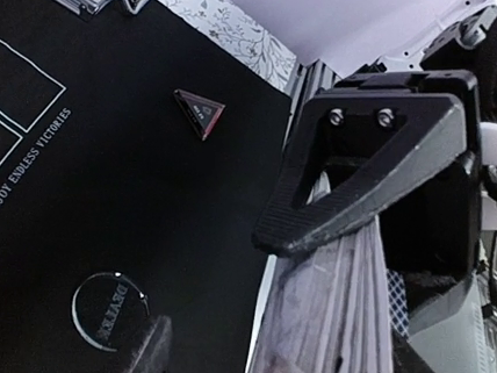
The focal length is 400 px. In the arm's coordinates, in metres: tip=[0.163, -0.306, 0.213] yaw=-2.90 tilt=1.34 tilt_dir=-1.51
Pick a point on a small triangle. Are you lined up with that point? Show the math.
Small triangle: at (203, 112)
Where the gripper would land if lowered vertically: (265, 333)
Offset right in the picture: about 0.058 m, after correcting for the viewing angle (in raw pixels, the point is left of the landing spot)
Offset up in the picture: about 0.318 m
Picture right, in the arm's axes = (cos(yaw), sin(yaw)) = (cos(-2.90), sin(-2.90)) = (-0.971, -0.239)
Picture up, in the arm's axes = (-sin(yaw), cos(yaw)) = (0.239, -0.971)
Move = offset right * picture right + offset up * picture up = 0.058 * (-0.971, -0.239) + 0.318 * (0.239, -0.971) = (0.020, -0.323) m
Goal = tip + move = (0.163, -0.306) + (0.020, -0.323) = (0.183, -0.629) m
Distance to move = sqrt(0.020^2 + (-0.323)^2) = 0.324 m
Lined up (within 0.02 m)? 0.324 >= 0.02, so no
